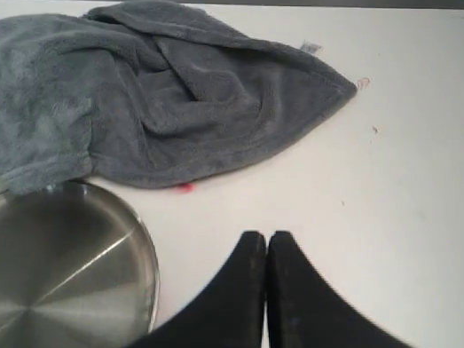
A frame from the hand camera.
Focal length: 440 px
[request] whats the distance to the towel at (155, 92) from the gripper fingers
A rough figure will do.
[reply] I estimate 45 centimeters.
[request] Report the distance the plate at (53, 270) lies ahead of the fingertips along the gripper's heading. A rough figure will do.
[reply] 28 centimeters ahead.
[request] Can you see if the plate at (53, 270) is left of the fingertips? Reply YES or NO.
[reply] YES
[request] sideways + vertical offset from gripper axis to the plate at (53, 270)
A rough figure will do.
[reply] It's 21 centimeters to the left and 18 centimeters down.
